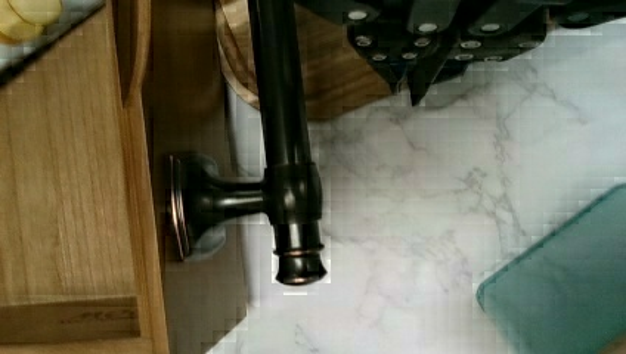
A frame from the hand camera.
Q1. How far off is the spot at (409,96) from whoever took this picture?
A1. Roughly 27.9 centimetres from the viewpoint.

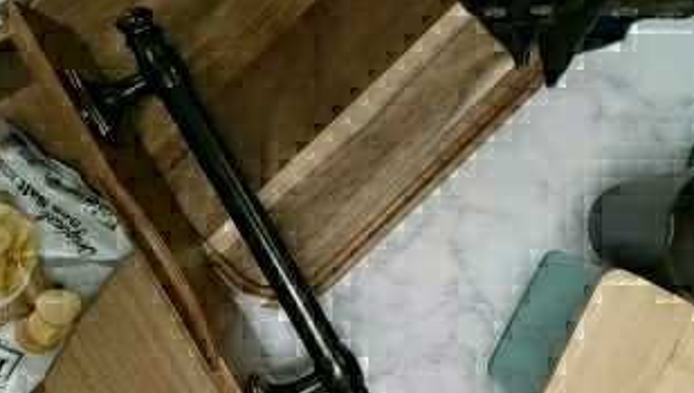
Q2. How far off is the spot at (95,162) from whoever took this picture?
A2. Roughly 42.9 centimetres from the viewpoint.

